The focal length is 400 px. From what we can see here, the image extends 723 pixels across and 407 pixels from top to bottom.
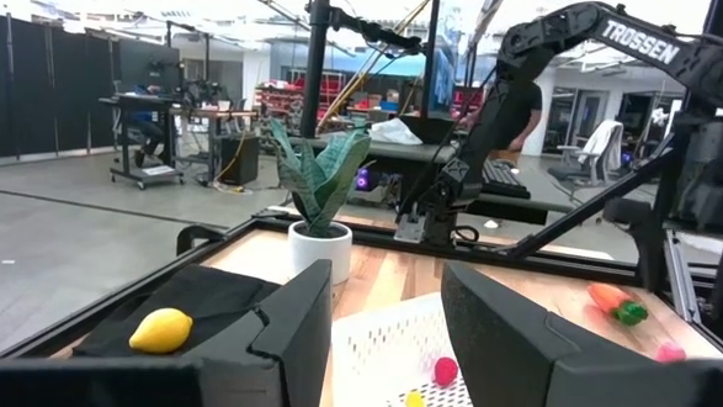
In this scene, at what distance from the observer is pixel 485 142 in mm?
668

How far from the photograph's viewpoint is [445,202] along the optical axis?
0.740m

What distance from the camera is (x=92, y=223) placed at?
3.030m

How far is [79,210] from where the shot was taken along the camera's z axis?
3313 millimetres

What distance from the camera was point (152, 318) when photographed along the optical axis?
0.407m

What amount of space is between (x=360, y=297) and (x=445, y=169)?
0.948 ft

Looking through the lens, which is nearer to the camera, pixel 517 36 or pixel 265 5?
pixel 517 36

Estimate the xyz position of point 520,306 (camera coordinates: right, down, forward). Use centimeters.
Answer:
(3.0, 2.0, 7.7)

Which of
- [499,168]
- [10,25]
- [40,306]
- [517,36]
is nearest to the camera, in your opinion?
[517,36]

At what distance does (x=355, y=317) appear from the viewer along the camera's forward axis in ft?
1.181

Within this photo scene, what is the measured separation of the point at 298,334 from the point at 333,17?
125.8 centimetres

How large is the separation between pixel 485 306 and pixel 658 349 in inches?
23.33

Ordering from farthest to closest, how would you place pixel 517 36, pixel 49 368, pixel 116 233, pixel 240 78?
pixel 240 78, pixel 116 233, pixel 517 36, pixel 49 368

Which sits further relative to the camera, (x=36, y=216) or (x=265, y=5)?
(x=265, y=5)

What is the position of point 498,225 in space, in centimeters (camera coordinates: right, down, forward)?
(36.0, 5.7, 106.1)

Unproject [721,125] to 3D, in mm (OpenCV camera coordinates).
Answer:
(395, -86, 444)

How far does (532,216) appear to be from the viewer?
3.408 ft

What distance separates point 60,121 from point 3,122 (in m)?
0.547

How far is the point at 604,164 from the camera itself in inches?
146.51

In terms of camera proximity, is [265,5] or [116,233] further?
[265,5]

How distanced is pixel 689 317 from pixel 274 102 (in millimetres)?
4779

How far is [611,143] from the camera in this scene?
372.3 centimetres

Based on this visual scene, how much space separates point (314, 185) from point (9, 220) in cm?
353.7
